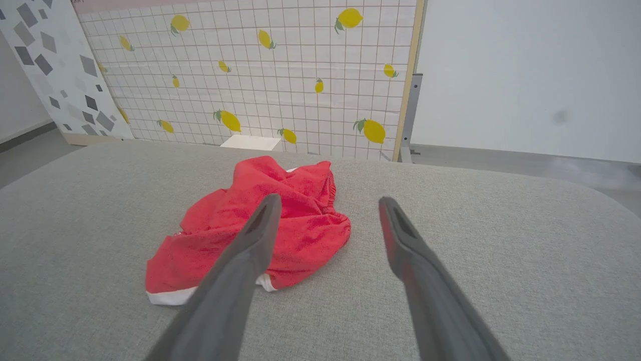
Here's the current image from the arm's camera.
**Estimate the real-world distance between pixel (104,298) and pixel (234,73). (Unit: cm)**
~83.7 cm.

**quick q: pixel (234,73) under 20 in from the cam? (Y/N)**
N.

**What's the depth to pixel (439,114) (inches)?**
~38.9 in.

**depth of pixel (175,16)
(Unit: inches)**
~32.2 in.

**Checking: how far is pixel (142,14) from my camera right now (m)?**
~0.837 m.

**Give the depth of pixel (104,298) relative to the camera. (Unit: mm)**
~230 mm.

